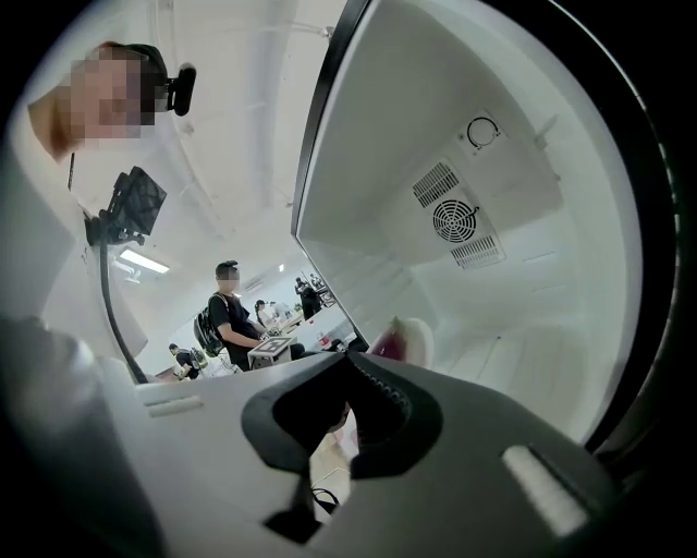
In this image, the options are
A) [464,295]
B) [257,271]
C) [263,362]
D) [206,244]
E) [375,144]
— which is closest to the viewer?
[375,144]

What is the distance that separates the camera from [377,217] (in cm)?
42.0

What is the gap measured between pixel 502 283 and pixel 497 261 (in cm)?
5.0

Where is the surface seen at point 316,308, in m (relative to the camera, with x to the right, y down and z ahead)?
(-0.559, 0.566, 2.759)

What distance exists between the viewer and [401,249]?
1.397ft

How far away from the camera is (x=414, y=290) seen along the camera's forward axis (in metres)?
0.438

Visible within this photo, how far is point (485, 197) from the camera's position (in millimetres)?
208

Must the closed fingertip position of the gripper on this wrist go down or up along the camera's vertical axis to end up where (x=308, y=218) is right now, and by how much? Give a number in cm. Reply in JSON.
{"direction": "up", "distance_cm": 15.7}

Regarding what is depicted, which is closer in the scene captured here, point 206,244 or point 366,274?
point 366,274

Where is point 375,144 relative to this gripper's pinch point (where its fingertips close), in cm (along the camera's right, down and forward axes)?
(3.9, -21.2, 6.0)

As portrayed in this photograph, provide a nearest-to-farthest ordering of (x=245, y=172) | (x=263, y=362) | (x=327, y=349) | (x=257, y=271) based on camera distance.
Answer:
(x=263, y=362) < (x=327, y=349) < (x=245, y=172) < (x=257, y=271)

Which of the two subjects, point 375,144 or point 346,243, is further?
point 346,243

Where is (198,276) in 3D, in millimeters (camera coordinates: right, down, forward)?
(-4099, 9, 3576)

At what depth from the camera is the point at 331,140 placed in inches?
5.35

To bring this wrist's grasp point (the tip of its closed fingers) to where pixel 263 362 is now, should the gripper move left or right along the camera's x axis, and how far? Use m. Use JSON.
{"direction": "left", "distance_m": 0.131}

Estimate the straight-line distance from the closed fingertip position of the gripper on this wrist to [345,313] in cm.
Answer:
25.9

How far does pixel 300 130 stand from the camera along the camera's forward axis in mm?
2351

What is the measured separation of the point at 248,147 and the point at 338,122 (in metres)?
3.360

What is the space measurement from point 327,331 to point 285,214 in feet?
11.998

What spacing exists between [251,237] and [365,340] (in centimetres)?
435.8

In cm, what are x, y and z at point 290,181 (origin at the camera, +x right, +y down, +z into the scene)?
(-136.7, -220.1, 341.1)

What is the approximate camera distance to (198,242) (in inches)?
120.08

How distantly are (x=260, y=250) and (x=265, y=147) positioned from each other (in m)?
2.504

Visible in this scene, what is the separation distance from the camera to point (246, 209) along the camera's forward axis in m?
3.412

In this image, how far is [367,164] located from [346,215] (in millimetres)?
160

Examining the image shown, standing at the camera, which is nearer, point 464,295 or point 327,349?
point 464,295

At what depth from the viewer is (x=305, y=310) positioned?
2815 millimetres
